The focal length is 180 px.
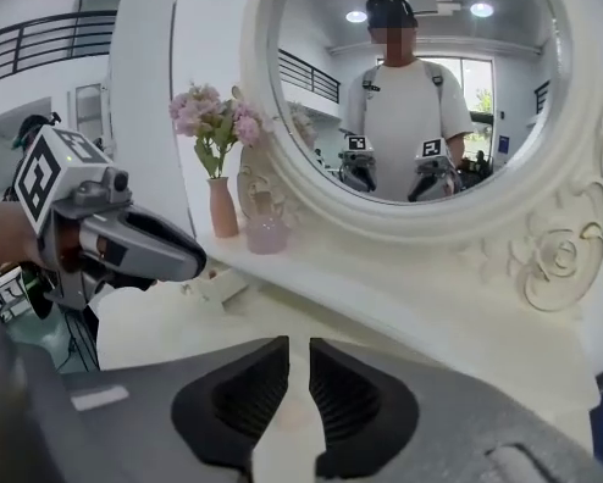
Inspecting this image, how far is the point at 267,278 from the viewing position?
0.27 m

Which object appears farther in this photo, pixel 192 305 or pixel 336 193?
pixel 192 305

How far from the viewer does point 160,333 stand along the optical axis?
260mm

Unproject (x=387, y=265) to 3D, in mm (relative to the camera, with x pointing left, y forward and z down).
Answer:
(-135, 272, 36)

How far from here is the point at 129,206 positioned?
5.92 inches

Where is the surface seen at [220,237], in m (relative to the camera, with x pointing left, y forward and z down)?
(0.184, 0.398, -0.011)

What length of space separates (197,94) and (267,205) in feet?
0.73

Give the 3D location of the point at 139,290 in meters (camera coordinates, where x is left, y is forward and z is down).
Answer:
(0.403, 0.361, 0.119)

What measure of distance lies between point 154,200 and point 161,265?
31.10 inches

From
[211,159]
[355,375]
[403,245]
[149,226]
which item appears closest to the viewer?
[355,375]

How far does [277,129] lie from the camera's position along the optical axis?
0.30 metres

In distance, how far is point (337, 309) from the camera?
213 mm

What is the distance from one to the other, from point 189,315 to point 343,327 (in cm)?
28.3

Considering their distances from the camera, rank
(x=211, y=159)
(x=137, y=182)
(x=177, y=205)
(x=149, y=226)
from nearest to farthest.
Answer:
(x=149, y=226)
(x=211, y=159)
(x=137, y=182)
(x=177, y=205)

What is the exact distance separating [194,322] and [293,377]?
0.670ft

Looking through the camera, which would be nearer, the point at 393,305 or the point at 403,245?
the point at 393,305

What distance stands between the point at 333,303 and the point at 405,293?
105 mm

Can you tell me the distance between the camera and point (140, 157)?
1.890ft

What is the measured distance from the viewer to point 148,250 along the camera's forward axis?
11.5 cm

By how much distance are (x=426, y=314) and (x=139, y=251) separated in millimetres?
295

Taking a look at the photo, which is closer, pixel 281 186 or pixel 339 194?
pixel 339 194

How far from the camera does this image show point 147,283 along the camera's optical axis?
6.35 inches

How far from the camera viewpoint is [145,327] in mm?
268
